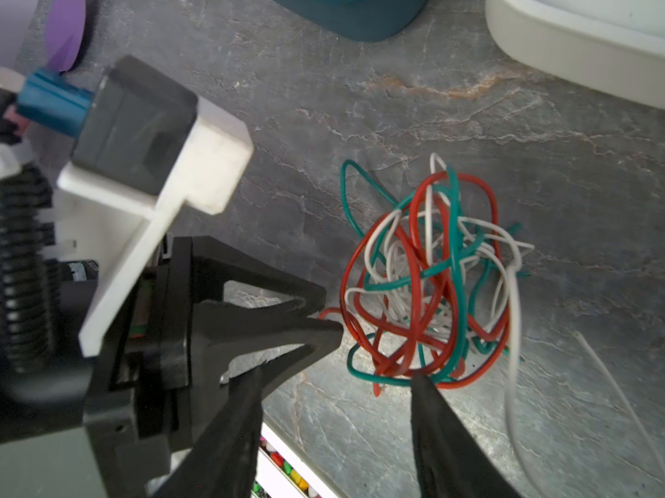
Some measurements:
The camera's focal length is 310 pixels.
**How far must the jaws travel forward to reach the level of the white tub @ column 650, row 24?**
0.134 meters ahead.

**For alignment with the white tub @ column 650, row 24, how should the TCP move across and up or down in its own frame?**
Go 0.176 meters to the right and 0.097 meters up.

